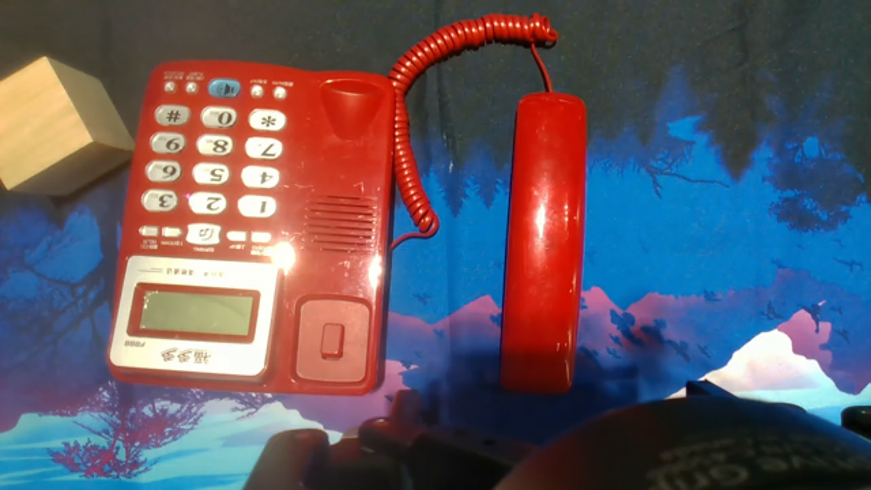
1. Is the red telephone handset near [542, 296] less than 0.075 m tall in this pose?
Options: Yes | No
Yes
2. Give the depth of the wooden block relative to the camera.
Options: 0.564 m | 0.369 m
0.369 m
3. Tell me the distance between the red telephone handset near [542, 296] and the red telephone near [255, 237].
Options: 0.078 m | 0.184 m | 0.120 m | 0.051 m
0.184 m
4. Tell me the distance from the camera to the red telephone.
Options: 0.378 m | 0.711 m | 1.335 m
0.378 m
